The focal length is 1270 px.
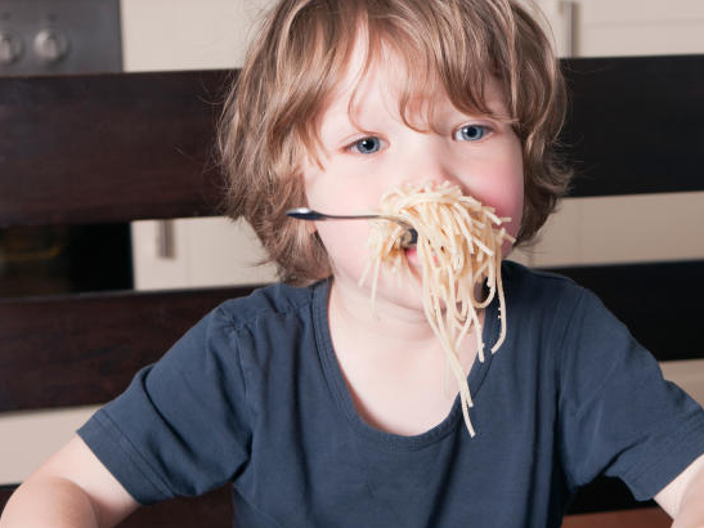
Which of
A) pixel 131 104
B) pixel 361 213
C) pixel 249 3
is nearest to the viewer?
pixel 361 213

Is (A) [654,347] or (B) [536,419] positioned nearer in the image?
(B) [536,419]

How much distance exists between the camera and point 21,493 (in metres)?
0.87

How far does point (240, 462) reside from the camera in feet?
3.26

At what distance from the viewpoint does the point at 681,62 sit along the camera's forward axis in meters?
1.14

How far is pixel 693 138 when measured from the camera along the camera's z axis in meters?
1.15

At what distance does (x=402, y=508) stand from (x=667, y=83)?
0.46 metres

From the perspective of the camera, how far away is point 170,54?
2.05 m

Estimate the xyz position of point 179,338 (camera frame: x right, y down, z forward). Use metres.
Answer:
(-0.15, 0.06, 1.10)

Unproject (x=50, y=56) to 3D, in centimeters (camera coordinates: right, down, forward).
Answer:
(-47, -32, 200)

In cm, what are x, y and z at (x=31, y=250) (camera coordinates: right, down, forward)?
(-54, -2, 218)

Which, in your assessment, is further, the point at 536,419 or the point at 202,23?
the point at 202,23

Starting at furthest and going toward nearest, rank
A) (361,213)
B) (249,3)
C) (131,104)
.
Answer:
(249,3)
(131,104)
(361,213)

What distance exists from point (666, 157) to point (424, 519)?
416 millimetres

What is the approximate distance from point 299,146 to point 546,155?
24cm

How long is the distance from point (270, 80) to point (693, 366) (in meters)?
1.56

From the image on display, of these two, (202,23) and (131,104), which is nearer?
(131,104)

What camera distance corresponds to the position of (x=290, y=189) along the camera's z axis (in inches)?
39.0

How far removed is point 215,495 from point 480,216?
400 mm

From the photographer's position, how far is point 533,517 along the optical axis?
39.1 inches

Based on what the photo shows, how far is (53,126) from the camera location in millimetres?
1052

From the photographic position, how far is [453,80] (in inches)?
35.5

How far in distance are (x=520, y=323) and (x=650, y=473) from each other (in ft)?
0.52
